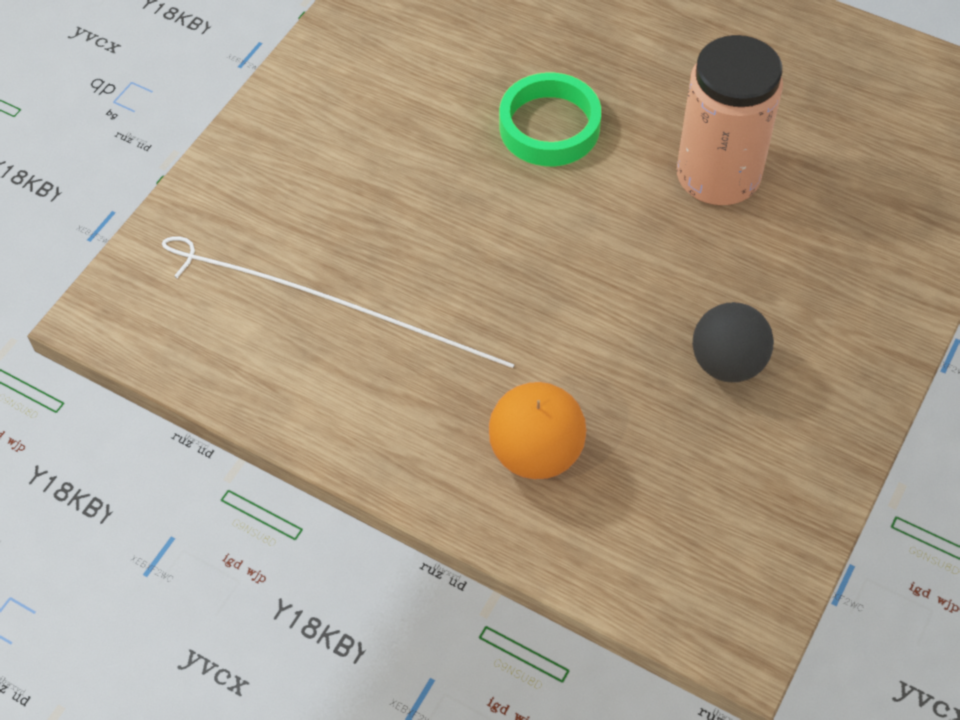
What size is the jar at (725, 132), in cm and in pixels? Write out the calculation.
Real size ≈ 15.6 cm
Edges: (712, 203), (745, 36)
Size in pixels = √((745 − 712)² + (203 − 36)²) = 170 px
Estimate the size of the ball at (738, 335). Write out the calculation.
Real size ≈ 6.5 cm
Edges: (704, 370), (761, 314)
Size in pixels = √((761 − 704)² + (370 − 314)²) = 80 px
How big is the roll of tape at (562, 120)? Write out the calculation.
Real size ≈ 9.3 cm
Edges: (500, 120), (600, 120)
Size in pixels = 600 − 500 = 100 px
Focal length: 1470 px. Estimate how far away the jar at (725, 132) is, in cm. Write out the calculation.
Distance = focal length × real size / size in pixels = 1470 × 15.6 / 170 = 134.9 cm
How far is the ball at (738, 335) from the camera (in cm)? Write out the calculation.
Distance = focal length × real size / size in pixels = 1470 × 6.5 / 80 = 119.4 cm
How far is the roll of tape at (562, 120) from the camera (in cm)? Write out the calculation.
Distance = focal length × real size / size in pixels = 1470 × 9.3 / 100 = 136.7 cm
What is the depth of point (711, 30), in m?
1.45
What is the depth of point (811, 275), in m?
1.29
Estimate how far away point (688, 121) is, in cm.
127.4
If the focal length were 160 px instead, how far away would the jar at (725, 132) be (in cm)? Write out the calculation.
Distance = focal length × real size / size in pixels = 160 × 15.6 / 170 = 14.7 cm
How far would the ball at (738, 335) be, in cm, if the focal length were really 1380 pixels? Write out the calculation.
Distance = focal length × real size / size in pixels = 1380 × 6.5 / 80 = 112.1 cm
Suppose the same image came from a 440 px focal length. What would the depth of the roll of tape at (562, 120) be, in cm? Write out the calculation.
Distance = focal length × real size / size in pixels = 440 × 9.3 / 100 = 40.9 cm
